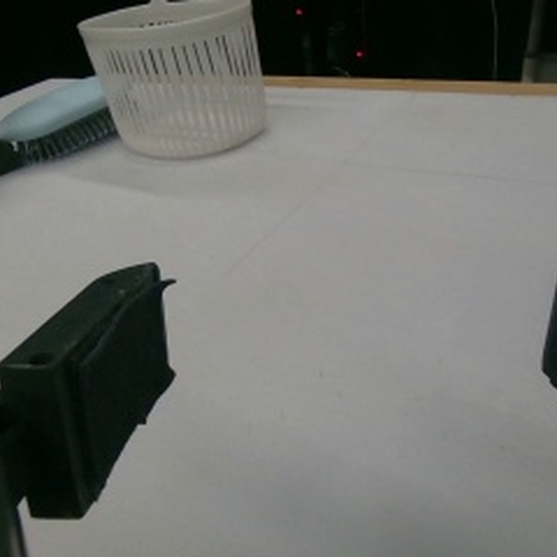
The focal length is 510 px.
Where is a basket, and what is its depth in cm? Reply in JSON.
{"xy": [170, 49], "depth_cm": 32.6}
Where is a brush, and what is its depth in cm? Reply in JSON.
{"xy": [61, 121], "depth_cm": 40.5}
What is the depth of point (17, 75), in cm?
127.2
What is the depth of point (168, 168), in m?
0.37
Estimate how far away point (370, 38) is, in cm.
190.8
